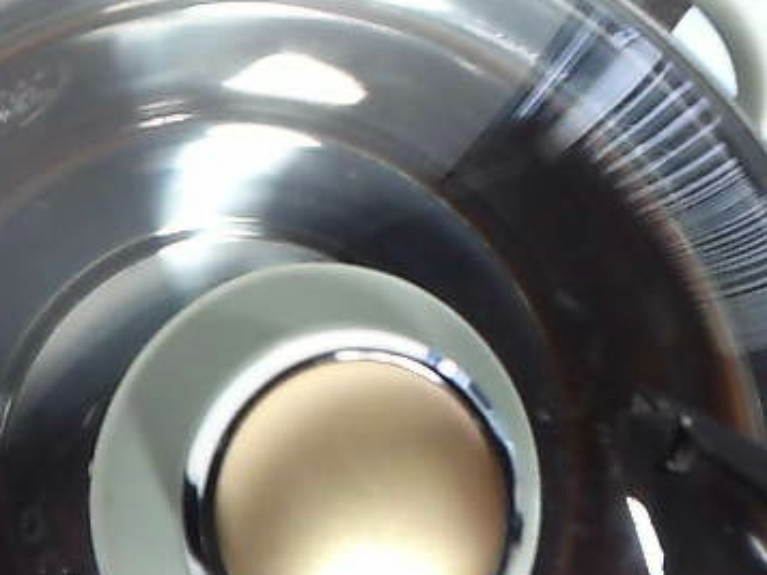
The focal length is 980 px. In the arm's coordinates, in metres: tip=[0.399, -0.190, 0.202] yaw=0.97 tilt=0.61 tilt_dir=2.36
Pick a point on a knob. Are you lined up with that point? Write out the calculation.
Knob: pixel (352, 500)
Going straight down, the gripper lands at: (302, 424)
Gap right in the image ≈ 0.002 m
Gap up in the image ≈ -0.008 m
Image right, in the arm's axes = (cos(yaw), sin(yaw)) = (cos(0.97), sin(0.97)) = (0.565, 0.825)
Image up, in the arm's axes = (-sin(yaw), cos(yaw)) = (-0.825, 0.565)
Move = gap right · image right + gap up · image up = 0.002 · (0.565, 0.825) + (-0.008) · (-0.825, 0.565) = (0.008, -0.003) m
Goal = tip + move = (0.399, -0.190) + (0.008, -0.003) = (0.407, -0.193) m
Distance to move = √(0.008² + (-0.003)²) = 0.009 m
Lined up (within 0.02 m)? 0.009 < 0.02, so yes
